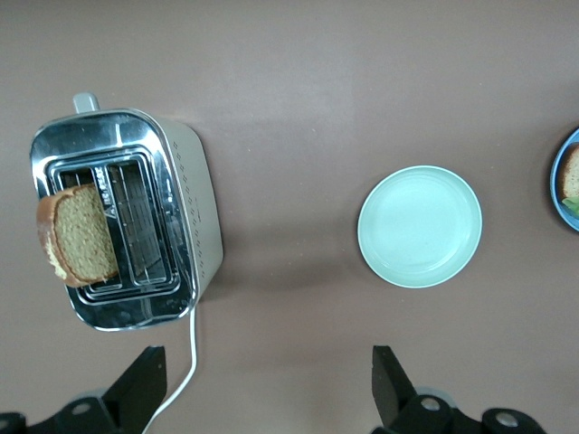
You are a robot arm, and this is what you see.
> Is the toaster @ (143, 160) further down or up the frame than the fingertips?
up
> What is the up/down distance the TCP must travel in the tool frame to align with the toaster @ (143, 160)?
up by 10.8 centimeters
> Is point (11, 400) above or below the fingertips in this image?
below
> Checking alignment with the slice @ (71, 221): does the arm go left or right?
left
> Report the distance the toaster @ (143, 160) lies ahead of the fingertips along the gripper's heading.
21.7 centimeters
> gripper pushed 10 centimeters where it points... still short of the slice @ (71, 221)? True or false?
true
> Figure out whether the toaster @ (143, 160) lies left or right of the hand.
left
